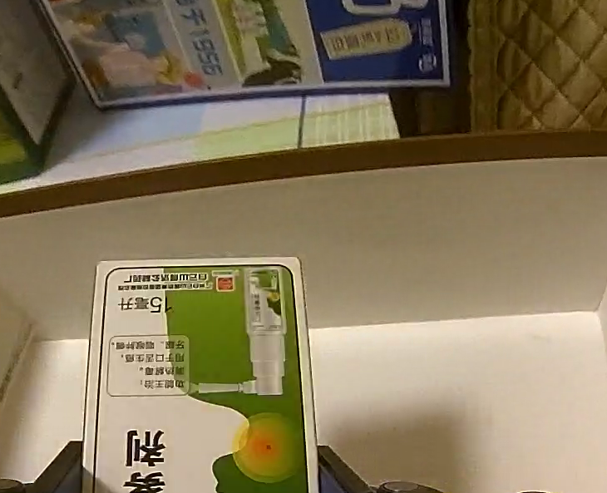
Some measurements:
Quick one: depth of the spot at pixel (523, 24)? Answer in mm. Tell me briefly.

About 426 millimetres.

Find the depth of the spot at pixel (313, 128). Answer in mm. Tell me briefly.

It's about 420 millimetres away.

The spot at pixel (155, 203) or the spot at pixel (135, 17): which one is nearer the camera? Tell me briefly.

The spot at pixel (155, 203), I think.

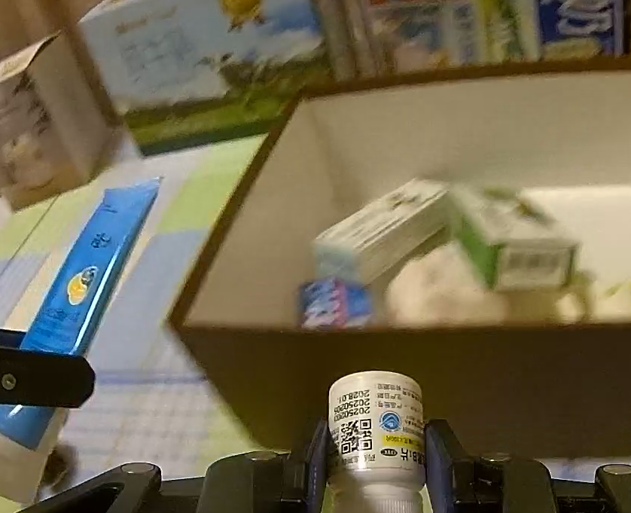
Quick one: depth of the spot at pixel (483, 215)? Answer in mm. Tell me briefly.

About 338 millimetres.

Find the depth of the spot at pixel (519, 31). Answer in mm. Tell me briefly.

It's about 531 millimetres away.

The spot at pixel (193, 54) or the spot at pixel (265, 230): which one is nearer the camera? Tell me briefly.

The spot at pixel (265, 230), I think.

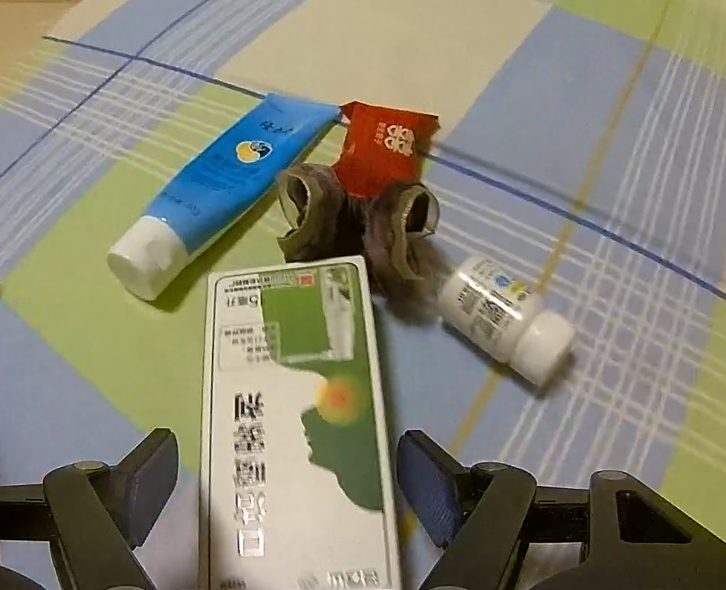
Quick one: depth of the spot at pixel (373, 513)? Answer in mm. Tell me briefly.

About 124 millimetres.

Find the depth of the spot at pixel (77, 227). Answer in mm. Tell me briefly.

It's about 246 millimetres away.

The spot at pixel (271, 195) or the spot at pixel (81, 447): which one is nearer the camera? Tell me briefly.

The spot at pixel (81, 447), I think.

